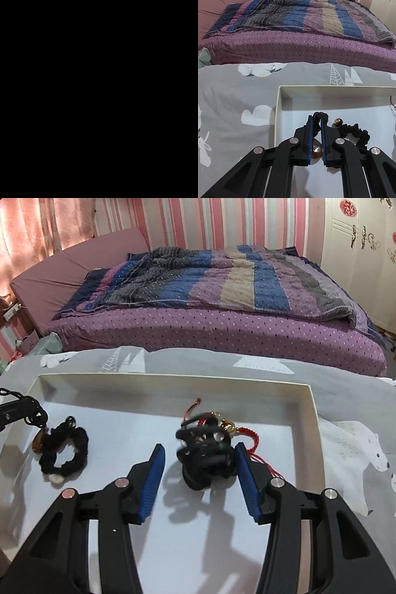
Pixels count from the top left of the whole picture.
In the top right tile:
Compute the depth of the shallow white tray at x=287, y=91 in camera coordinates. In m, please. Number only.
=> 0.169
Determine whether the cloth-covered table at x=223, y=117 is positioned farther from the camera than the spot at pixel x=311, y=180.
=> Yes
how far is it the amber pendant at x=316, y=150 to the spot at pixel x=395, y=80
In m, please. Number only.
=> 0.258
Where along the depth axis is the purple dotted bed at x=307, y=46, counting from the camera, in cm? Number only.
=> 75.3
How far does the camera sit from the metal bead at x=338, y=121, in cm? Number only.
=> 15.7
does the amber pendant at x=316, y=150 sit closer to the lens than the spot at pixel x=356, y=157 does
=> No
